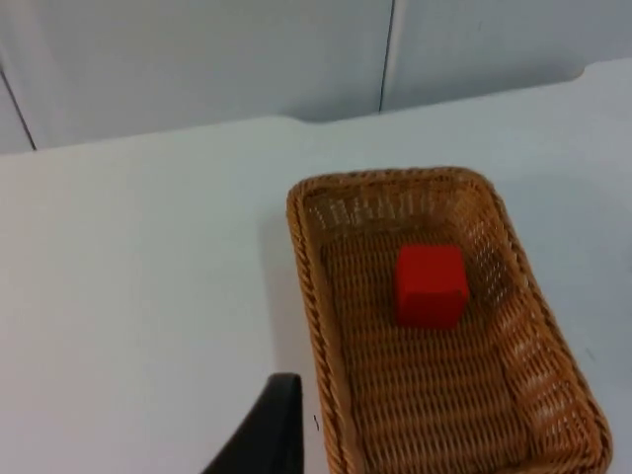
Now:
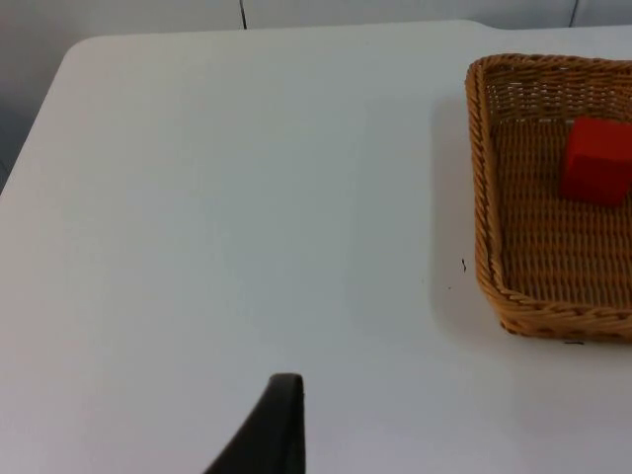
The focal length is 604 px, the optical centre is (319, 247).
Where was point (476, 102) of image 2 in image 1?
[300, 239]
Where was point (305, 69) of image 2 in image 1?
[110, 194]
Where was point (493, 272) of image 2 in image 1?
[345, 463]
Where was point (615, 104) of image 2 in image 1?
[434, 209]
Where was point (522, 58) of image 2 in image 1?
[340, 178]
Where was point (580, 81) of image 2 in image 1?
[398, 192]
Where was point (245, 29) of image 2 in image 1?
[34, 149]
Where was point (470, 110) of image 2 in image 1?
[296, 249]
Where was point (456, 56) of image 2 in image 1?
[275, 160]
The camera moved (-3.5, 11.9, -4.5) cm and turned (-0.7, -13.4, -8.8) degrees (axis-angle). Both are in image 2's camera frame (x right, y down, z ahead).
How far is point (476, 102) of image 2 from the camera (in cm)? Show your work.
Match in image 1: (300, 239)
Lens distortion: small
Without the rotation = (300, 239) rotated by (0.7, 13.4, 8.8) degrees = (444, 240)
Parallax in y = 240 - 102 = 138 px
Pixels from centre = 240 - 247 = -7 px
Depth = (focal length · move down - pixels from centre · move ahead) / parallax = (604 · 11.9 - (-7) · (-4.5)) / 138 = (7187.6 - 31.5) / 138 = 7156.1 / 138 = 51.9 cm
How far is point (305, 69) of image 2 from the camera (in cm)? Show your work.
Match in image 1: (110, 194)
Lens distortion: small
Without the rotation = (110, 194) rotated by (0.7, 13.4, 8.8) degrees = (269, 170)
Parallax in y = 170 - 69 = 101 px
Pixels from centre = 170 - 247 = -77 px
Depth = (focal length · move down - pixels from centre · move ahead) / parallax = (604 · 11.9 - (-77) · (-4.5)) / 101 = (7187.6 - 346.5) / 101 = 6841.1 / 101 = 67.7 cm
